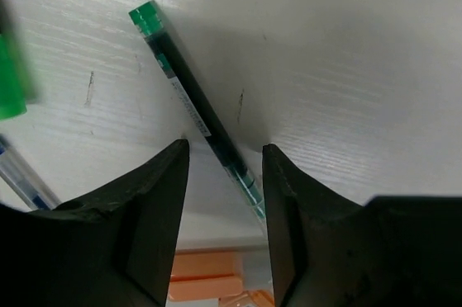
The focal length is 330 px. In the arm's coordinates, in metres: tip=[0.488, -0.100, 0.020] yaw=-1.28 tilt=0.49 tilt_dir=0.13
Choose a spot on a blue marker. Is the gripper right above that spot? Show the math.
Blue marker: at (15, 171)
Going straight down, the gripper lands at: (223, 147)
Offset right in the picture ≈ -0.097 m
Offset up in the picture ≈ -0.012 m
Picture right, in the arm's axes = (cos(yaw), sin(yaw)) = (cos(-1.28), sin(-1.28)) = (0.287, -0.958)
Picture up, in the arm's axes = (-sin(yaw), cos(yaw)) = (0.958, 0.287)
Move = offset right × picture right + offset up × picture up = -0.097 × (0.287, -0.958) + (-0.012) × (0.958, 0.287) = (-0.039, 0.089) m
New position = tip + move = (0.488, -0.100) + (-0.039, 0.089) = (0.449, -0.011) m
Length of the move = √((-0.039)² + 0.089²) = 0.097 m
Lined up (within 0.02 m)? 0.097 ≥ 0.02, so no
